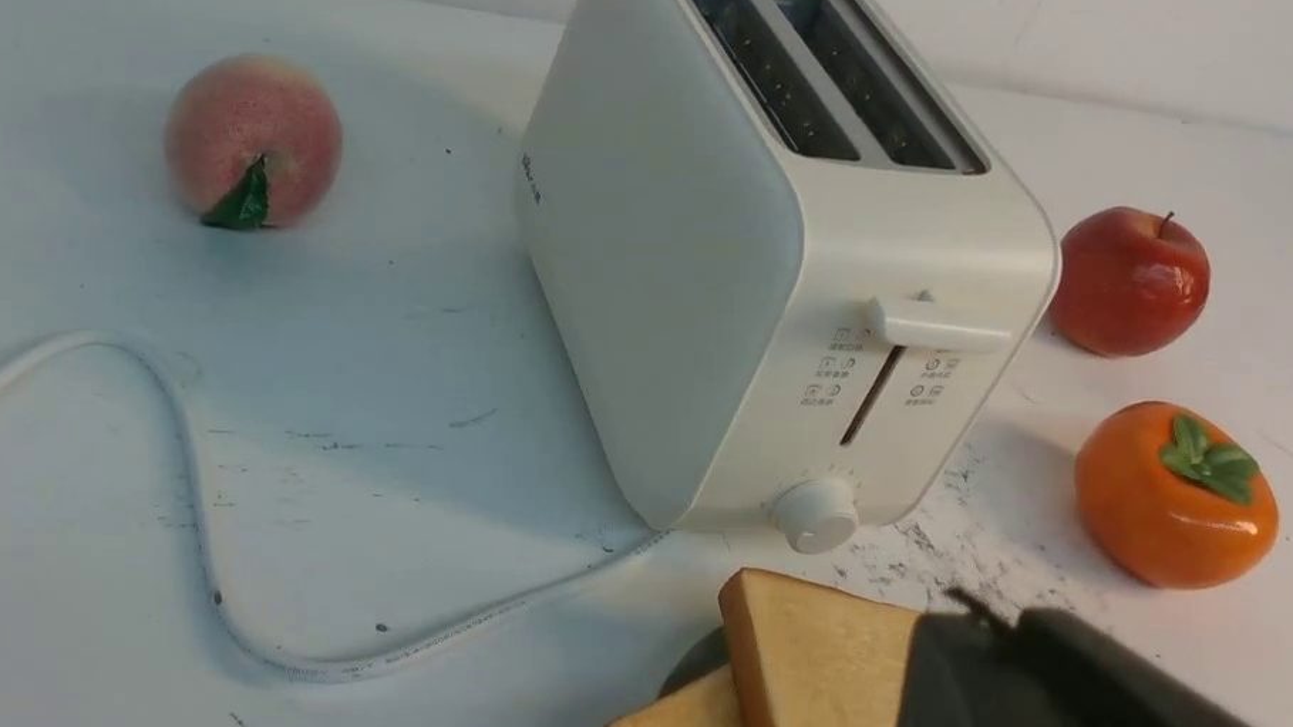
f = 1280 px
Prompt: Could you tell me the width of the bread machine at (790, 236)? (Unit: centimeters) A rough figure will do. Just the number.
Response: 25

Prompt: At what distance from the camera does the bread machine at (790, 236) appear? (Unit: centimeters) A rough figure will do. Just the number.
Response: 42

